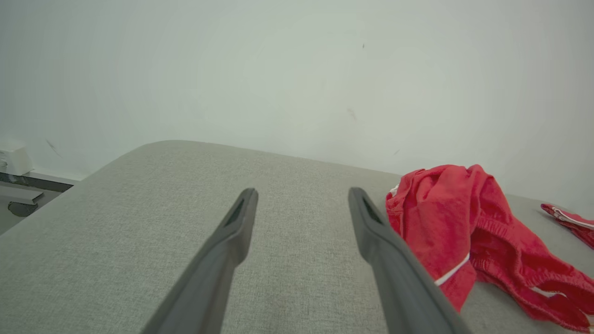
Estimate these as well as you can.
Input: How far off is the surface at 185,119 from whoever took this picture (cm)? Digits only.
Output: 65.1
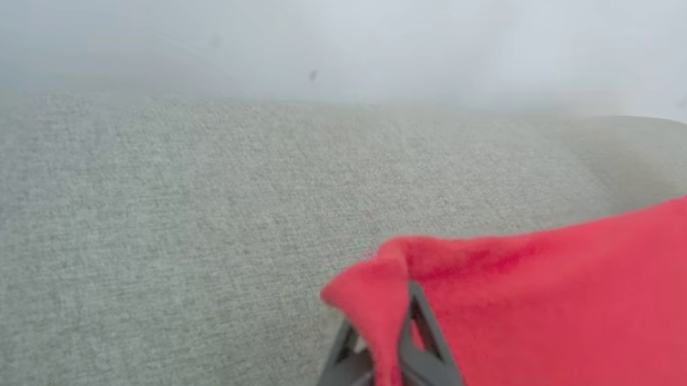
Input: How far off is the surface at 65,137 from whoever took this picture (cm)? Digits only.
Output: 19.3
